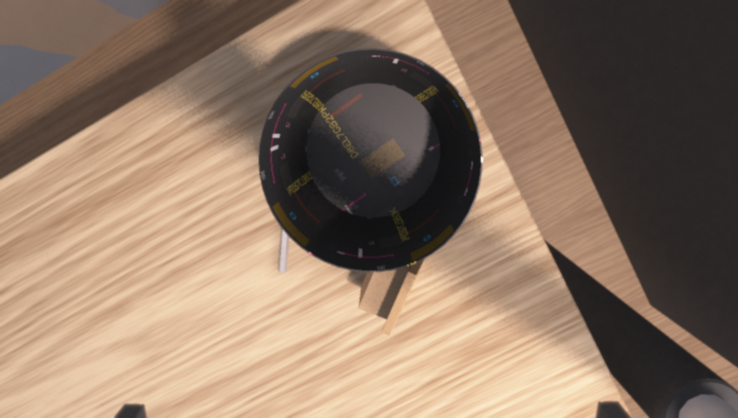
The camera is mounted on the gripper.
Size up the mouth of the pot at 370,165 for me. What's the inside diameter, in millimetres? 170 mm
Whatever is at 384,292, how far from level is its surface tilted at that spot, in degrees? 0 deg
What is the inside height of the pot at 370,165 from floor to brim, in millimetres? 128 mm
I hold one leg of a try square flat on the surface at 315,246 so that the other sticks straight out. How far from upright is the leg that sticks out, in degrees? 89 deg
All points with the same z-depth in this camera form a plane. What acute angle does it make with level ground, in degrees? 11 deg
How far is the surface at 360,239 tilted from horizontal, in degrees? 81 deg
